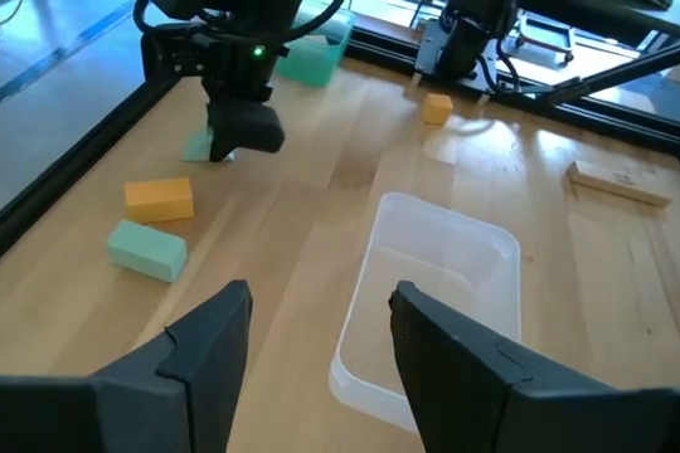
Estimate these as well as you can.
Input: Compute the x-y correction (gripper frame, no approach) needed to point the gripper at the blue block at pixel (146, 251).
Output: 5.1 inches to the left and 3.2 inches down
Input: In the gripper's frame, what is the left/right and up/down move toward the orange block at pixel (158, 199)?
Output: 5.2 inches to the left and 1.9 inches down
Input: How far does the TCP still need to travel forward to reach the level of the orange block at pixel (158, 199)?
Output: 11.1 inches
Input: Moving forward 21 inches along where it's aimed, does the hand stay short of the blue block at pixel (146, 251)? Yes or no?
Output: No
